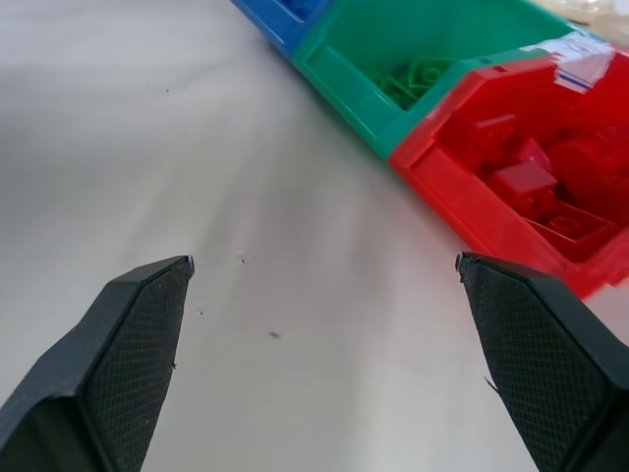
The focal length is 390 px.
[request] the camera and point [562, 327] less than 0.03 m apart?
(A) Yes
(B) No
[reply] B
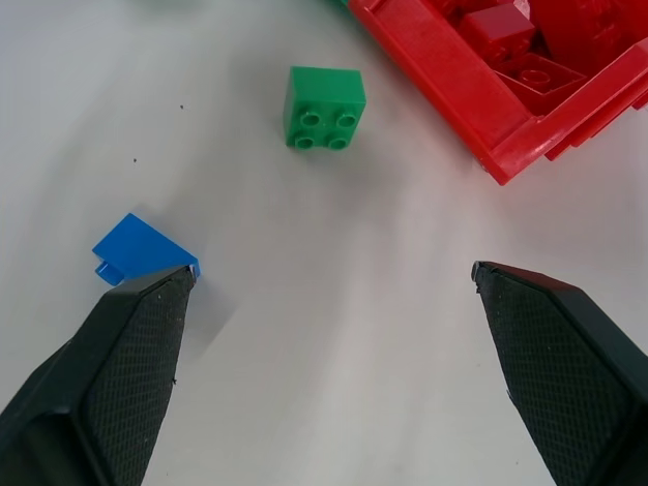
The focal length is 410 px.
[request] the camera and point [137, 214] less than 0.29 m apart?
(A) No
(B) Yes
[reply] B
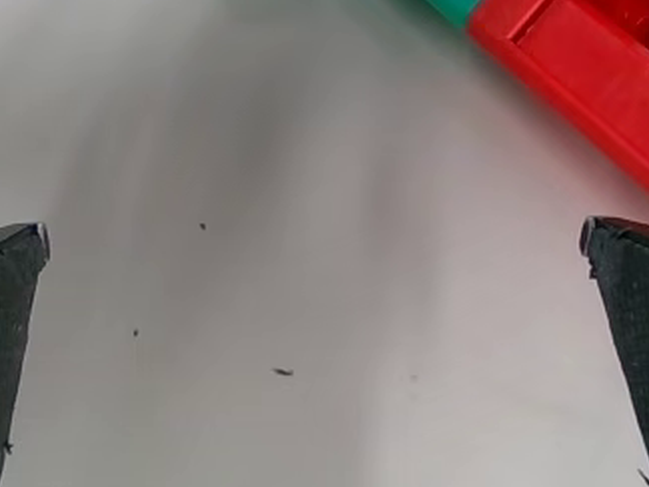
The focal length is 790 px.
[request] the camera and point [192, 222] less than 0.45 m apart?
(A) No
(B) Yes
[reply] B
